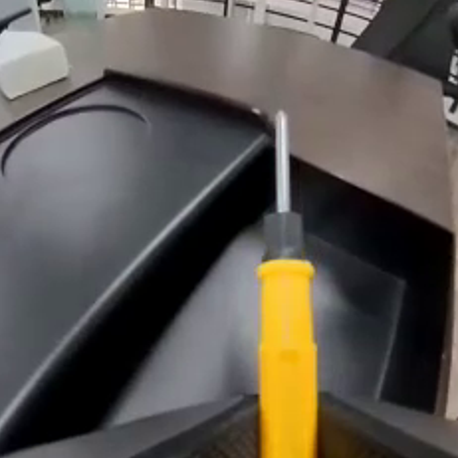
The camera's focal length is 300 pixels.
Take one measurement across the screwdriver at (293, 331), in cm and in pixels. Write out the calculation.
Physical span ≈ 2.1 cm
Endpoints: (259, 332), (315, 331)
Span in pixels = √((315 − 259)² + (332 − 331)²) = 56 px
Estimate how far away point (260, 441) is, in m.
0.102
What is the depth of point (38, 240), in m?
0.101
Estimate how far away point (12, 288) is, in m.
0.087
